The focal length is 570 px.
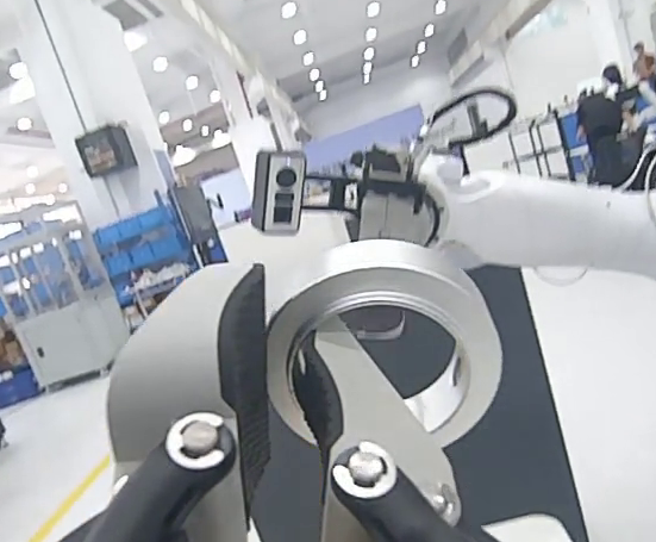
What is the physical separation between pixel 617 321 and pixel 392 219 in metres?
3.126

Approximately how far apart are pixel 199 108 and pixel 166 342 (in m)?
7.301

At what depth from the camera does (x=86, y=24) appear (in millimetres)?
4732

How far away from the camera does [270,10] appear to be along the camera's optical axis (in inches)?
284.83

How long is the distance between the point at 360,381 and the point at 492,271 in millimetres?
1131

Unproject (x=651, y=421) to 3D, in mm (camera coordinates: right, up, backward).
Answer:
(1201, -555, -2141)

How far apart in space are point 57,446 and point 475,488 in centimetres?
370.2

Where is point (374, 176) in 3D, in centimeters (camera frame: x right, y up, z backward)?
(3.8, 7.6, -48.2)

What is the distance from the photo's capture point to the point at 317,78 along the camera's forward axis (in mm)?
7256

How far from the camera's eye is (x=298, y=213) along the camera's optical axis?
477 millimetres

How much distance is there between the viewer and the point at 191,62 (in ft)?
22.697

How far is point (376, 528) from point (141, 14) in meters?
7.007

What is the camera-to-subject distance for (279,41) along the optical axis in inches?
286.91

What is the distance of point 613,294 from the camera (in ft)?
11.963

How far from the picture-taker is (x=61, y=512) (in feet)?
9.249

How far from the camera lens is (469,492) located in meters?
1.283

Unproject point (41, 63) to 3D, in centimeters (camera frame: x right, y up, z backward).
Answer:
(-233.9, 170.0, -458.7)
